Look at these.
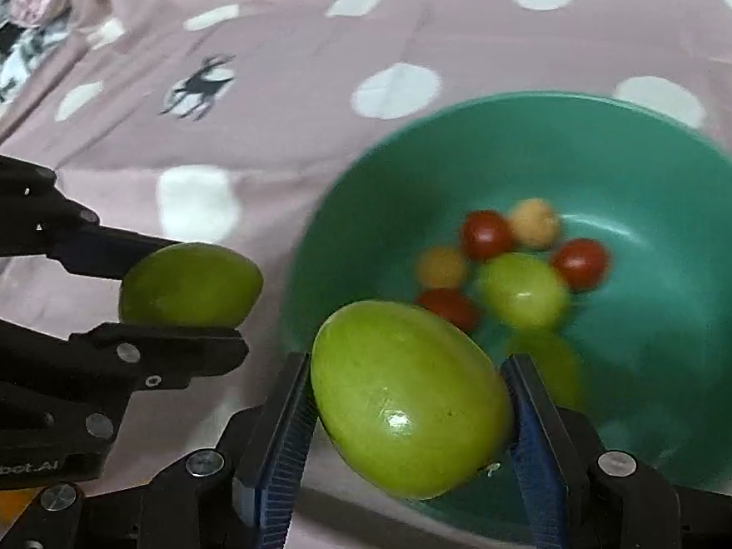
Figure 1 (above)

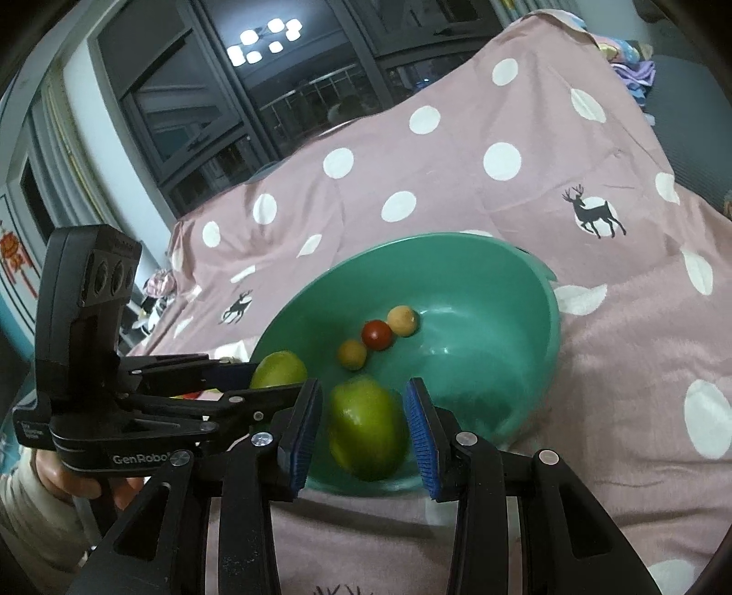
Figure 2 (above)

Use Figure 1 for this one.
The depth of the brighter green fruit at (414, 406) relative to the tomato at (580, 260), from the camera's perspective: closer.
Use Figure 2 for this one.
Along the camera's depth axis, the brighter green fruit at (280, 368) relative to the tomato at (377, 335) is closer.
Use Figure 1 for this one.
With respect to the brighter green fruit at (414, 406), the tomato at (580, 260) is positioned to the right in the frame.
